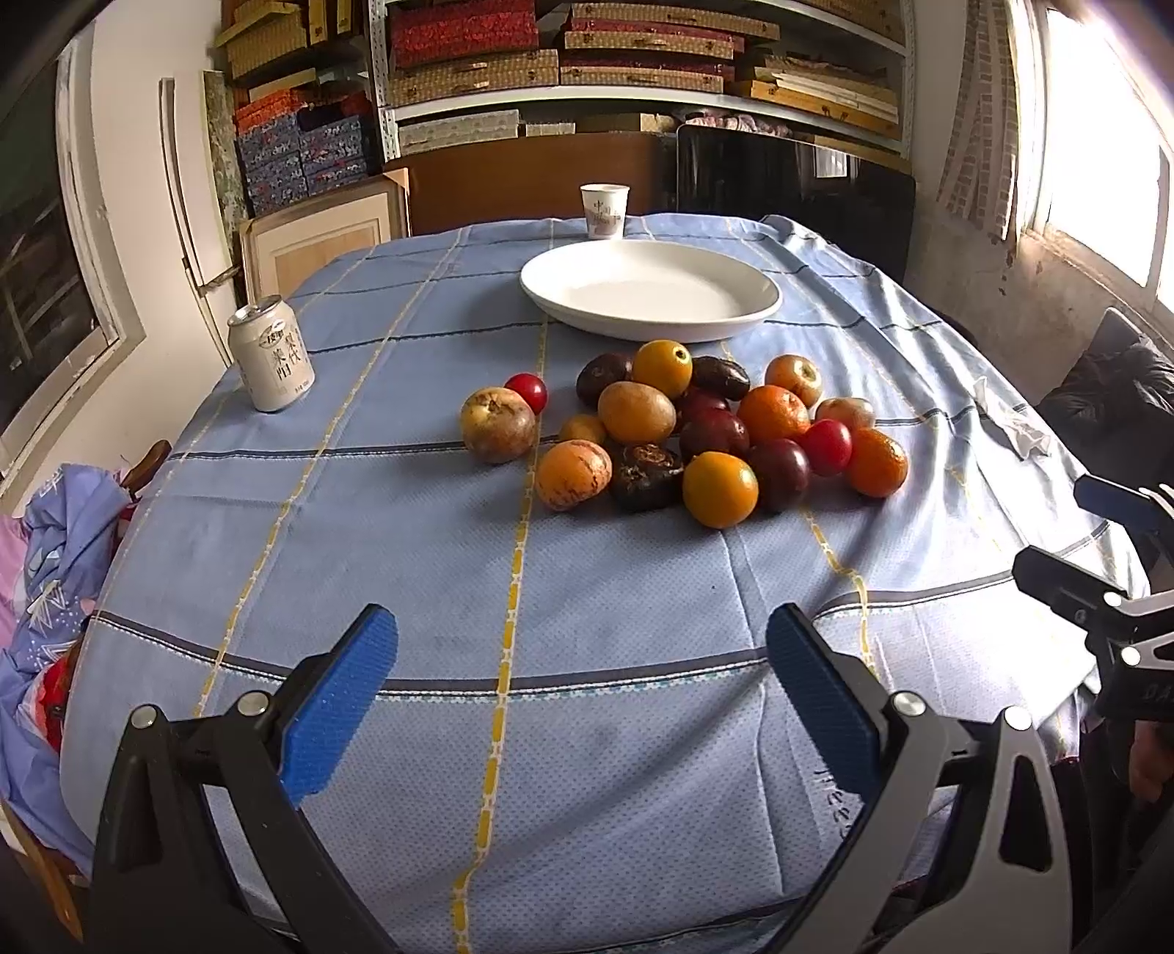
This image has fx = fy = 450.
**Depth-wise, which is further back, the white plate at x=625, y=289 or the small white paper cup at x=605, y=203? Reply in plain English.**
Given the white plate at x=625, y=289 and the small white paper cup at x=605, y=203, the farther one from the lens is the small white paper cup.

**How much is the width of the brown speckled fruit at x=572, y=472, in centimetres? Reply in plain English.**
The brown speckled fruit at x=572, y=472 measures 4.0 cm across.

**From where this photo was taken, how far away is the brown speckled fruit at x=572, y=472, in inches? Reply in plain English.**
Relative to the camera, the brown speckled fruit at x=572, y=472 sits at a depth of 8.7 in.

